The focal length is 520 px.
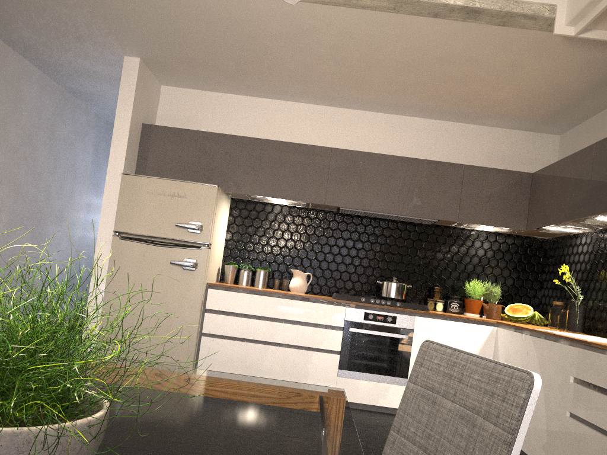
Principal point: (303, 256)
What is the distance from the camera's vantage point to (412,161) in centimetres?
473

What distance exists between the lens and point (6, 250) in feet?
16.5

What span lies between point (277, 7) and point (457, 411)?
119 inches

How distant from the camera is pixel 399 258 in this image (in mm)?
5033

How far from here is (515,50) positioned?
3.50m

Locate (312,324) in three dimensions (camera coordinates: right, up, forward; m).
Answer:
(0.07, -0.58, 4.45)

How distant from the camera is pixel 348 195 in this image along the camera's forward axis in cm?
472

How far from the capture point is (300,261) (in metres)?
5.05

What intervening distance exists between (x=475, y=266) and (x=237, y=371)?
2434 millimetres

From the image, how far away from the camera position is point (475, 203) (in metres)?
4.71

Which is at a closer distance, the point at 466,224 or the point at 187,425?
the point at 187,425

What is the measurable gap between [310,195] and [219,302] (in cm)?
125

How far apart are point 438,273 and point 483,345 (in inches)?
34.7

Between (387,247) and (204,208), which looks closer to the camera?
(204,208)

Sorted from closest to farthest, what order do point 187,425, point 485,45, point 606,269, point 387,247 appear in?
point 187,425 → point 485,45 → point 606,269 → point 387,247

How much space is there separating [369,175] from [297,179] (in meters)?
0.64

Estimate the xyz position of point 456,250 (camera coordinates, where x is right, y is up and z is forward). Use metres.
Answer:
(1.47, 0.05, 5.03)

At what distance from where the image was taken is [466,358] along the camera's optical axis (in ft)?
3.65

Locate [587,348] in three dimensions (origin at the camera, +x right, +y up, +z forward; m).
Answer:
(1.62, -0.52, 3.00)

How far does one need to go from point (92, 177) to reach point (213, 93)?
2.44 meters

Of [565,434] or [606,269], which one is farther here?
[606,269]

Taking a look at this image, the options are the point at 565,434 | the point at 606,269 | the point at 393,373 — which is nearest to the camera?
the point at 565,434

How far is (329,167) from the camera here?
16.6 feet
